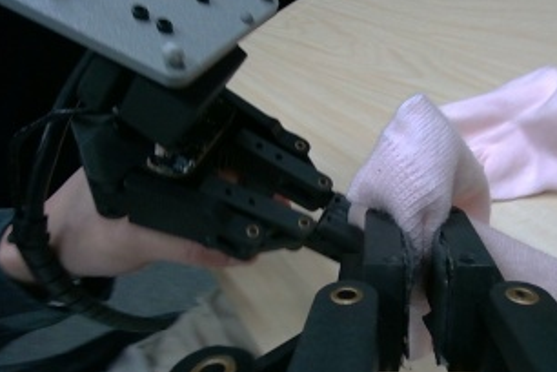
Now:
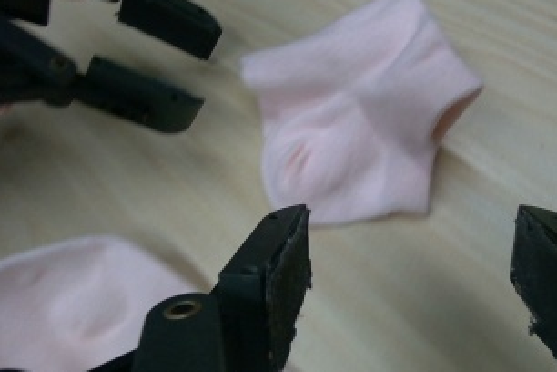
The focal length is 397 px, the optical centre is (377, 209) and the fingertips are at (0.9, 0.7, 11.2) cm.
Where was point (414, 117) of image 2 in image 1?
out of view
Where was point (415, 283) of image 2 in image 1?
out of view
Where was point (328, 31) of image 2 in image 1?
[501, 89]
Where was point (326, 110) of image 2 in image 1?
[497, 133]
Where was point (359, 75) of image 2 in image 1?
[521, 111]
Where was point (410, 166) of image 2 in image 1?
[554, 163]
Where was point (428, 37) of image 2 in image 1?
out of view
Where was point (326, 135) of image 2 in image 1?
[497, 147]
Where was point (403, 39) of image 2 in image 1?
[552, 89]
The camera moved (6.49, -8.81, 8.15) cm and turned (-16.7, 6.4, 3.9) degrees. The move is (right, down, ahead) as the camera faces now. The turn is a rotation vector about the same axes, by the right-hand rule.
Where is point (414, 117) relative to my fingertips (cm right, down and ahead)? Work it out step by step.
In image 1: out of view, so can't triangulate
Estimated depth: about 13.9 cm
Right of the camera = (x - centre x) * depth / focal length = (414 - 377) * 13.9 / 397 = 1.3 cm
Down from the camera = (y - centre y) * depth / focal length = (117 - 209) * 13.9 / 397 = -3.2 cm
From the fingertips = (right, down, depth) - fingertips = (1.3, -3.2, 13.9) - (0.9, 0.7, 11.2) = (0.4, -3.9, 2.7) cm
If I closed now, would that point be between the fingertips? no
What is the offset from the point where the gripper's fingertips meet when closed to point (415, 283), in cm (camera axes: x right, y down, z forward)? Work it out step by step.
In image 1: out of view, so can't triangulate
Estimated depth: about 14.6 cm
Right of the camera = (x - centre x) * depth / focal length = (415 - 377) * 14.6 / 397 = 1.4 cm
Down from the camera = (y - centre y) * depth / focal length = (283 - 209) * 14.6 / 397 = 2.7 cm
From the fingertips = (right, down, depth) - fingertips = (1.4, 2.7, 14.6) - (0.9, 0.7, 11.2) = (0.5, 2.0, 3.4) cm
If I closed now, would that point be between the fingertips? no
